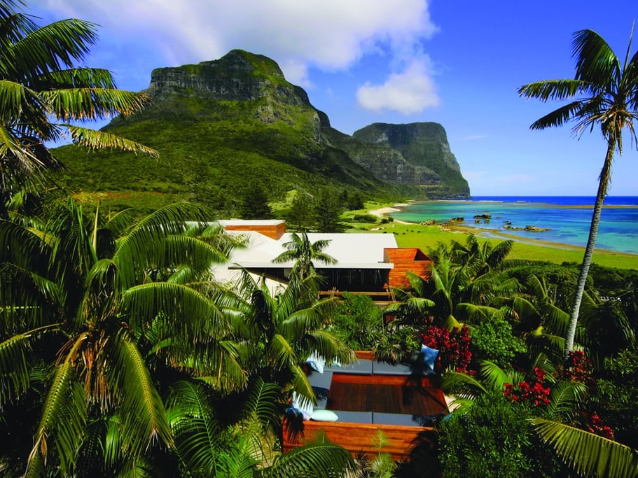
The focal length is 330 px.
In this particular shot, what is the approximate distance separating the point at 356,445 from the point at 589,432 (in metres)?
4.24

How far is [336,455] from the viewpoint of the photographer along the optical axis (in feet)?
16.1

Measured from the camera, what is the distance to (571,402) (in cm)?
607

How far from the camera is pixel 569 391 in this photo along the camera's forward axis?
6210mm

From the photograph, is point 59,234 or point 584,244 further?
point 584,244

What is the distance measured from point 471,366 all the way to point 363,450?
4349 millimetres

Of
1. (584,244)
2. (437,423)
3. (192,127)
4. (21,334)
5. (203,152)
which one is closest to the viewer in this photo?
(21,334)

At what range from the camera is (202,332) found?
476 cm

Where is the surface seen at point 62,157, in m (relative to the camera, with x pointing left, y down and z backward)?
(38.03, -12.11, -50.56)

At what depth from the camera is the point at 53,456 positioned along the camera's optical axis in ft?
15.7

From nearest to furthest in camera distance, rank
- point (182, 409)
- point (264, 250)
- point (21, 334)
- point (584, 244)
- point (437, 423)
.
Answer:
1. point (21, 334)
2. point (182, 409)
3. point (437, 423)
4. point (264, 250)
5. point (584, 244)

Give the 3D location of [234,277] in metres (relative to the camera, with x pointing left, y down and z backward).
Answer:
(3.63, 1.66, -14.31)

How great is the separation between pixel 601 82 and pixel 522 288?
31.5 ft

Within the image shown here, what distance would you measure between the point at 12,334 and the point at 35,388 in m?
1.24

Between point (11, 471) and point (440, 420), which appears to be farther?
point (440, 420)

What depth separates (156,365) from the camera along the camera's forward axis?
599 centimetres

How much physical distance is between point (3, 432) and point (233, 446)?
12.4ft

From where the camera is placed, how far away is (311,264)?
12862 millimetres

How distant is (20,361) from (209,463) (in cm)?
284

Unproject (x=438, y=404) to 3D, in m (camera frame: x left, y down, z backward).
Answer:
(-3.07, 4.22, -8.24)

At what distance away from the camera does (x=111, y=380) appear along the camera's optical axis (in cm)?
436

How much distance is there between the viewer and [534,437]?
17.4 ft

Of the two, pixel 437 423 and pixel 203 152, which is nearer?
pixel 437 423
